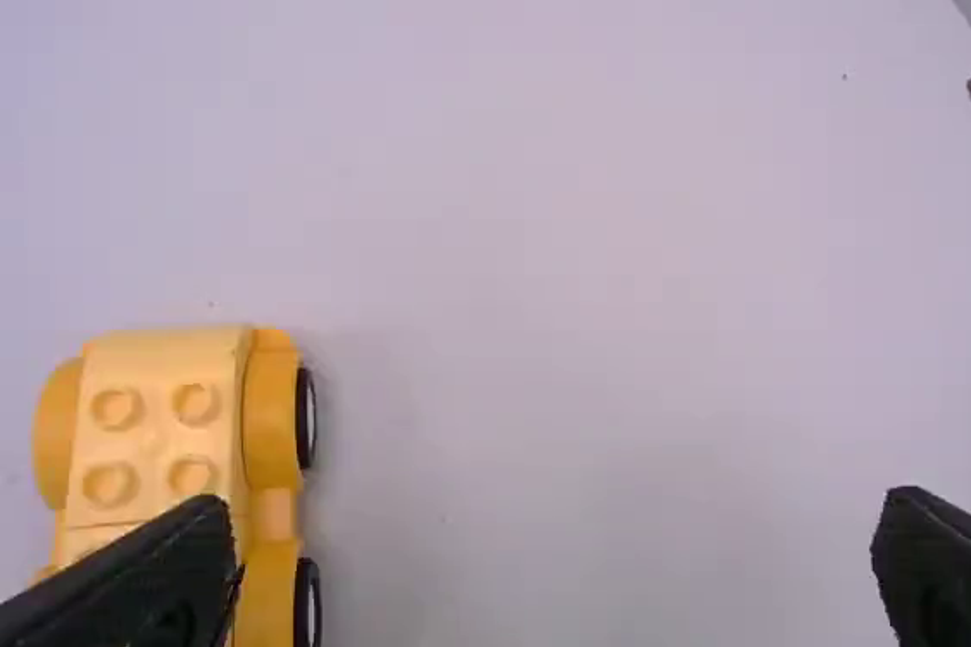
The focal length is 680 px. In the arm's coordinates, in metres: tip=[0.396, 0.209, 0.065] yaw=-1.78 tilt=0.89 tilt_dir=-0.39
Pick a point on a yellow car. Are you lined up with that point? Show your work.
Yellow car: pixel (162, 416)
Going straight down, the gripper lands at: (479, 554)
Offset right in the picture ≈ -0.074 m
Offset up in the picture ≈ 0.026 m
Picture right, in the arm's axes = (cos(yaw), sin(yaw)) = (cos(-1.78), sin(-1.78)) = (-0.208, -0.978)
Picture up, in the arm's axes = (-sin(yaw), cos(yaw)) = (0.978, -0.208)
Move = offset right · picture right + offset up · picture up = -0.074 · (-0.208, -0.978) + 0.026 · (0.978, -0.208) = (0.041, 0.067) m
Goal = tip + move = (0.396, 0.209) + (0.041, 0.067) = (0.437, 0.276) m
Distance to move = √(0.041² + 0.067²) = 0.079 m
Lined up (within 0.02 m)? 0.079 ≥ 0.02, so no
